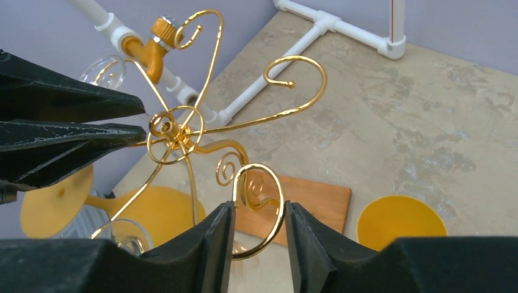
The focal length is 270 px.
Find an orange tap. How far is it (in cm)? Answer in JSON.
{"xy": [149, 53], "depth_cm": 34.0}
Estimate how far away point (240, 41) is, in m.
0.745
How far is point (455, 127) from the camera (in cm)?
44.2
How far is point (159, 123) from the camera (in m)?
0.226
